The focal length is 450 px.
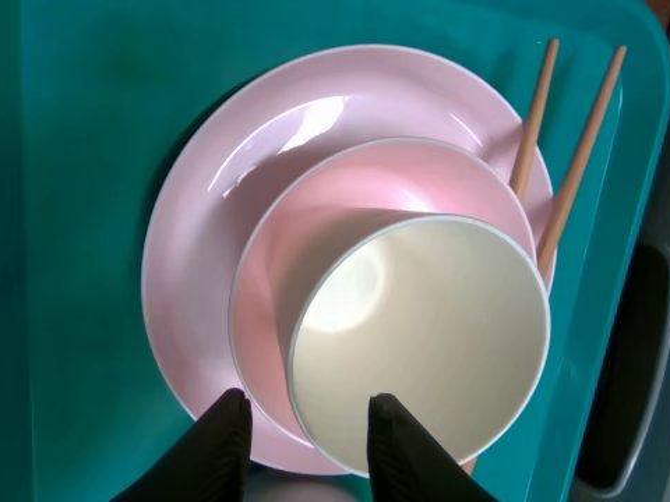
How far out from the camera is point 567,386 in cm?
26.9

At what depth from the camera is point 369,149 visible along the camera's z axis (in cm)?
14.9

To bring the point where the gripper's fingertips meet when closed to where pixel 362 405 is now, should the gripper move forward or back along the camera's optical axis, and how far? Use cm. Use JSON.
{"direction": "forward", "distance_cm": 6.4}

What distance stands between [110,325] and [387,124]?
142 mm

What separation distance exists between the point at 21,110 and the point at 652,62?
276 millimetres

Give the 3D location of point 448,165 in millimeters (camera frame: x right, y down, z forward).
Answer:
(41, -31, 167)

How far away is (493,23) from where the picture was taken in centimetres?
20.6

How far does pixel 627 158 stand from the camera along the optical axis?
24.1cm

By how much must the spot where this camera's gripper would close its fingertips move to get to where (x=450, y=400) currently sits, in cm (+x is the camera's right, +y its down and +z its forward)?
(4.4, 1.6, 5.8)

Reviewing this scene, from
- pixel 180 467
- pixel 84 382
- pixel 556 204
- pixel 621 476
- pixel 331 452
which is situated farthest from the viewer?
pixel 621 476

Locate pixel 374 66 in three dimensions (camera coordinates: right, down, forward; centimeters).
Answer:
(1.5, -7.1, 17.4)

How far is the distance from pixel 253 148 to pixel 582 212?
18.1 centimetres

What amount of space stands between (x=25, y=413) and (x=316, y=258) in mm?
145

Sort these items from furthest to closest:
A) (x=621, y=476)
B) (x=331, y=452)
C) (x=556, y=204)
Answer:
(x=621, y=476), (x=556, y=204), (x=331, y=452)

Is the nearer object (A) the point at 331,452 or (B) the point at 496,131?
(A) the point at 331,452

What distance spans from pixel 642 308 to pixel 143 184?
0.888ft

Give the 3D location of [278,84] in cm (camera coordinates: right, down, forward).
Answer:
(-2.1, -6.0, 16.3)

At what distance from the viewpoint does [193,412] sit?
0.177 meters

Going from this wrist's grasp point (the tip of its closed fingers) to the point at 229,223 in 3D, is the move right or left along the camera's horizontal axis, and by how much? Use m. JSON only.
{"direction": "left", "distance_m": 0.036}

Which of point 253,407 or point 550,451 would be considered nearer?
point 253,407

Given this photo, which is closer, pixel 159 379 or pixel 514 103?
pixel 159 379

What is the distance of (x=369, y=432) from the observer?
96 mm

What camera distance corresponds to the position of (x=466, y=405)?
5.83 inches

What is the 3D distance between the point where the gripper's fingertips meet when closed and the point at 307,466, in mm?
123

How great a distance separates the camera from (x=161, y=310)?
0.548 ft

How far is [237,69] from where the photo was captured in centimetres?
17.5

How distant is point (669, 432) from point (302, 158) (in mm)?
237
